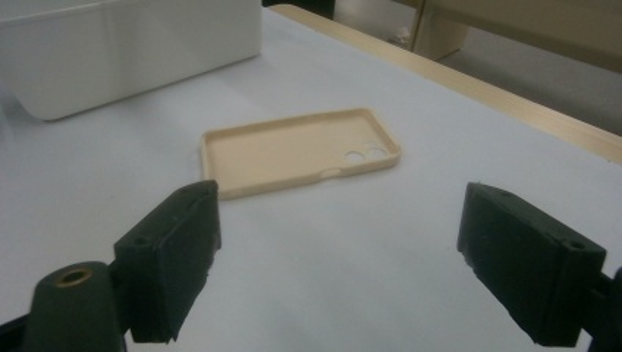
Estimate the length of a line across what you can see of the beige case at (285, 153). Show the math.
True size ≈ 16.9 cm
Opposite edges: (202, 168), (390, 136)
Size in pixels = √((390 - 202)² + (168 - 136)²) = 191 px
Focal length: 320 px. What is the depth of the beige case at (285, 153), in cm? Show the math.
Depth = focal length × true size / size in pixels = 320 × 16.9 / 191 = 28.3 cm
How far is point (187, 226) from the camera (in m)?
0.075
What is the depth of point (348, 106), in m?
0.344
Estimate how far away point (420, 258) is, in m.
0.213
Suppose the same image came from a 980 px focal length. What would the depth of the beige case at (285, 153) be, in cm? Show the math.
Depth = focal length × true size / size in pixels = 980 × 16.9 / 191 = 86.7 cm
